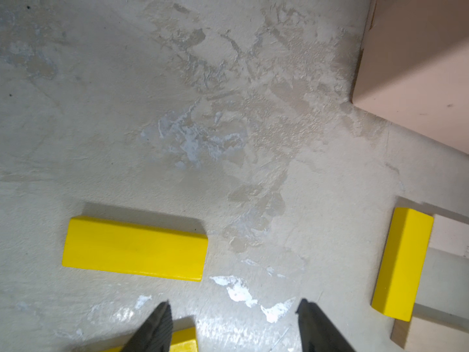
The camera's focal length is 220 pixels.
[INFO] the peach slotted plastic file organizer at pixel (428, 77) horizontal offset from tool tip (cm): right by 11.6
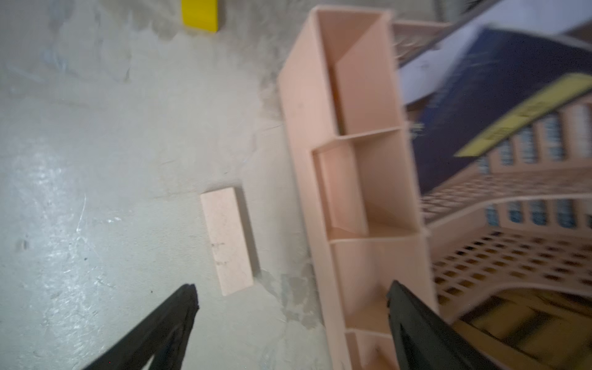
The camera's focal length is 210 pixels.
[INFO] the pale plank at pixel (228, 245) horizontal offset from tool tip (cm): left by 6.1
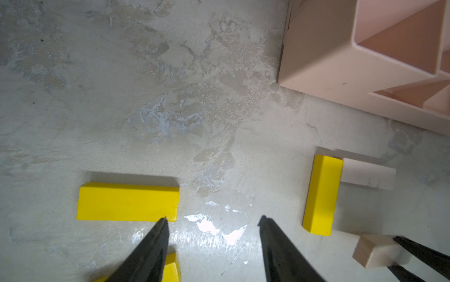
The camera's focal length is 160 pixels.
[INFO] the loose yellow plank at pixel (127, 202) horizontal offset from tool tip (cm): left by 8.9
